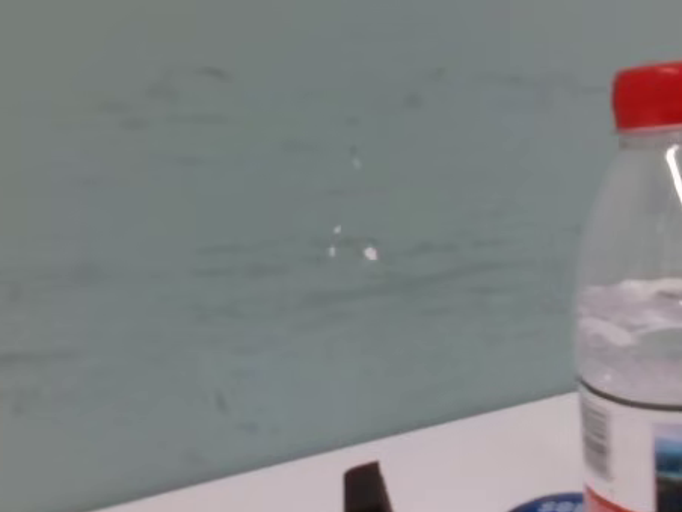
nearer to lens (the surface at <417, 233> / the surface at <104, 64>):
surface at <104, 64>
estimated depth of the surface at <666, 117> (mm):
270
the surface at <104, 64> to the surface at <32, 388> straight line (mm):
179
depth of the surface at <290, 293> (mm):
550
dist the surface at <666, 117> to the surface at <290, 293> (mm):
314
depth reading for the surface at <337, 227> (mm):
556
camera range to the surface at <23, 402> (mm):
496
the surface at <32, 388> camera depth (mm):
497
